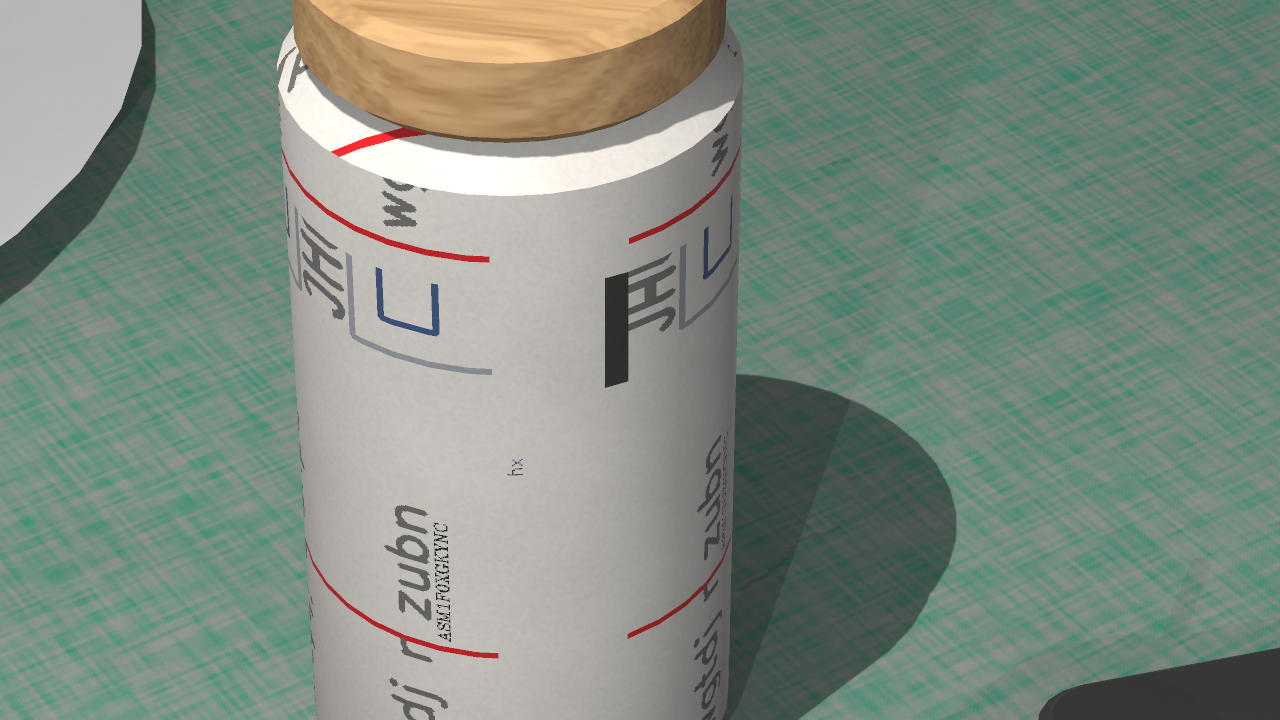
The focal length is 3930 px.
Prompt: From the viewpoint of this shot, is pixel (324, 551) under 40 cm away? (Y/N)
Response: N.

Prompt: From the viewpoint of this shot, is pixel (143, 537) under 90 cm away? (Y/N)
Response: Y.

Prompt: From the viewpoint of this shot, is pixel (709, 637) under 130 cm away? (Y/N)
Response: Y.

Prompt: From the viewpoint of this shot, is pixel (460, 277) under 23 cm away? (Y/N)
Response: N.

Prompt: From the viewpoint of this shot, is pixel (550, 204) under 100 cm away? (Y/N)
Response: Y.

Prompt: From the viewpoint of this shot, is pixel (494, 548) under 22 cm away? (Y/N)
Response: N.

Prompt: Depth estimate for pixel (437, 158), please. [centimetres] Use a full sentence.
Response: From where the picture was taken, pixel (437, 158) is about 49.2 cm away.

